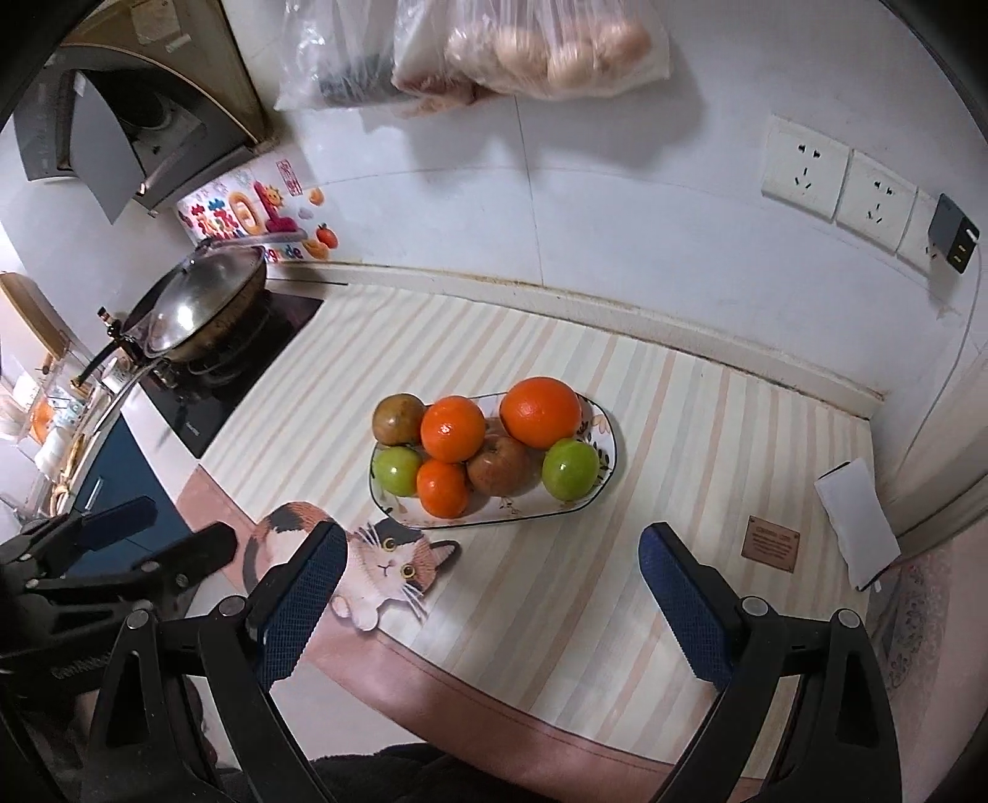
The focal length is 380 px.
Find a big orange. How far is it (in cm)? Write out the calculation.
Position in the image: (540, 411)
Opposite edges: (506, 429), (576, 394)
Span in pixels = sqrt((576 - 506)^2 + (429 - 394)^2) = 78 px
True span: about 8.0 cm
Depth = focal length * true span / span in pixels = 380 * 8.0 / 78 = 39.0 cm
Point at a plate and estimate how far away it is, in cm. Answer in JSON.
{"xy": [533, 503], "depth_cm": 38.9}
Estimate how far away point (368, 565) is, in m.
0.389
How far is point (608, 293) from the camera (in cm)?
48.6
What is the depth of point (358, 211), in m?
0.557
